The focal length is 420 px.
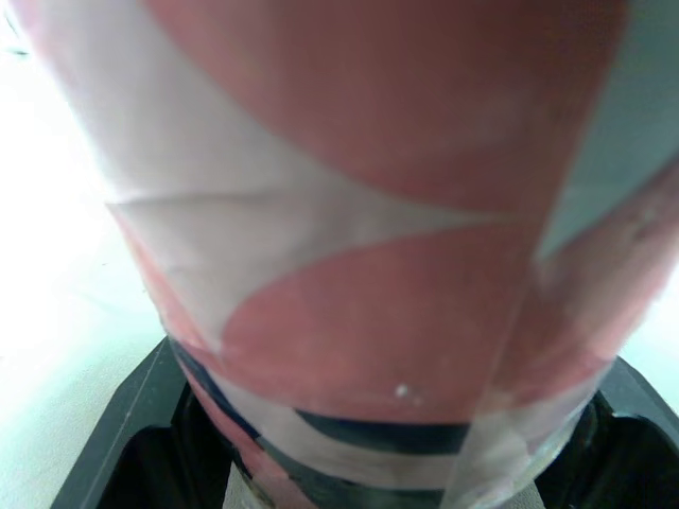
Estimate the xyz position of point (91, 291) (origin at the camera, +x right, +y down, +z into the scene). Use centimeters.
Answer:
(-6.9, 1.0, 11.5)

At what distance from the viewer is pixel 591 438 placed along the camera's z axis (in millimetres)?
64

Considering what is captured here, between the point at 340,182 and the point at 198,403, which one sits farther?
the point at 198,403

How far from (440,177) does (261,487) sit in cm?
5.6

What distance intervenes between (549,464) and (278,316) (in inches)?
2.07

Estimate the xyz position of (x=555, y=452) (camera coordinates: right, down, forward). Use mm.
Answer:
(35, 32, 67)

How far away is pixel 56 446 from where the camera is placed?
0.09 meters

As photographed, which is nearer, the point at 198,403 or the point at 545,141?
the point at 545,141

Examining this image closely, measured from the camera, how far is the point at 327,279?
0.166 feet

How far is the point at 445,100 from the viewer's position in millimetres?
43

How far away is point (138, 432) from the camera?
2.39 inches

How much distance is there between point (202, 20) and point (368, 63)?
18 mm

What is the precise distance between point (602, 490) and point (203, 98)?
80 mm

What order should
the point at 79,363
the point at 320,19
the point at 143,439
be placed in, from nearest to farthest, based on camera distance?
the point at 320,19
the point at 143,439
the point at 79,363

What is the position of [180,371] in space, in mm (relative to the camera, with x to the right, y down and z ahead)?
(-26, 19, 69)

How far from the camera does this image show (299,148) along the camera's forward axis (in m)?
0.05

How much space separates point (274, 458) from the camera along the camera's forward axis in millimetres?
60

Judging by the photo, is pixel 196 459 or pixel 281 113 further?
pixel 196 459

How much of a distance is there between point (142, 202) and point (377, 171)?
0.03 metres

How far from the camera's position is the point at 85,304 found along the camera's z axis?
0.365ft

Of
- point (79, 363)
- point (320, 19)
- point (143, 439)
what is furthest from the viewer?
point (79, 363)

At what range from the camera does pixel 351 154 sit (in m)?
0.04

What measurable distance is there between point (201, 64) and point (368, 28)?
19mm
